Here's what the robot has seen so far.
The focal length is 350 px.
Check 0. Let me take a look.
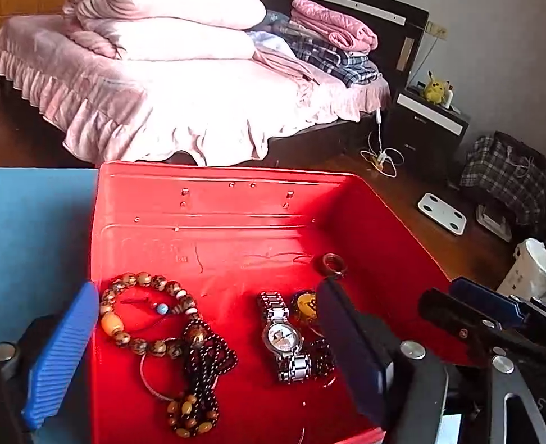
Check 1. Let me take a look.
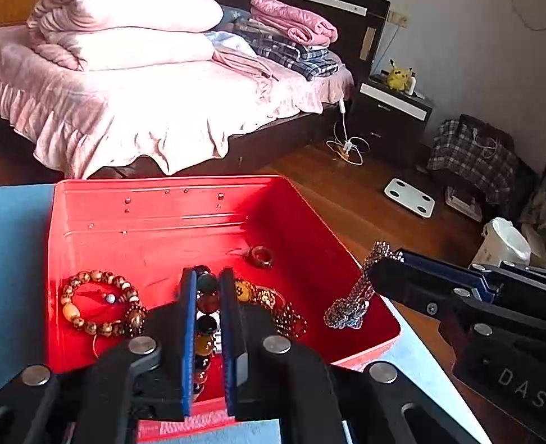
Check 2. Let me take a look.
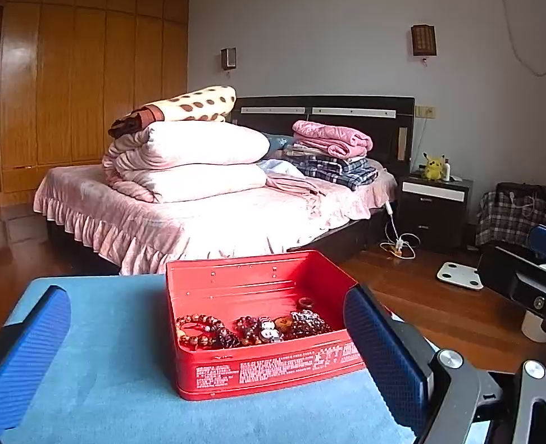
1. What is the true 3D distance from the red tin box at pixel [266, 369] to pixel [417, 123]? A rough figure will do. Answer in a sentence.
That's roughly 2.57 m.
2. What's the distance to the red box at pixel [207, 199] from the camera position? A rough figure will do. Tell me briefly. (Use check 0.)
Maybe 0.30 m.
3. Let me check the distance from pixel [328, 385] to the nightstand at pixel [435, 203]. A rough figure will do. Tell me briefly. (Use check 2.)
About 2.06 m, straight-line.
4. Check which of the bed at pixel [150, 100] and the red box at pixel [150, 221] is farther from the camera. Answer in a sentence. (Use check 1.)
The bed is further.
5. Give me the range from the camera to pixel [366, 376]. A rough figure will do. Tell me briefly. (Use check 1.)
0.07 m from the camera.
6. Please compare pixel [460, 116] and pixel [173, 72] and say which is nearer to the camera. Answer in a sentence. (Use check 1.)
That's pixel [173, 72].
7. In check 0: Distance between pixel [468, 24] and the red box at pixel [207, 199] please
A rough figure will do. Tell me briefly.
Roughly 2.45 m.
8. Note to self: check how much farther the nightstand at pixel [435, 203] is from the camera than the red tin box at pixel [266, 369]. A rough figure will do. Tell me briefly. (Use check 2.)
by 1.79 m
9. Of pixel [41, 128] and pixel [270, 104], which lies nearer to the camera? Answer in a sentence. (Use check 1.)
Pretty sure it's pixel [41, 128].
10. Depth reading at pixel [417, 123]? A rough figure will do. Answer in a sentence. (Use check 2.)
The camera is 2.46 m from pixel [417, 123].
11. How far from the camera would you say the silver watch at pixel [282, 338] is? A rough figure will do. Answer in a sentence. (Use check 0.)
It's roughly 0.24 m from the lens.
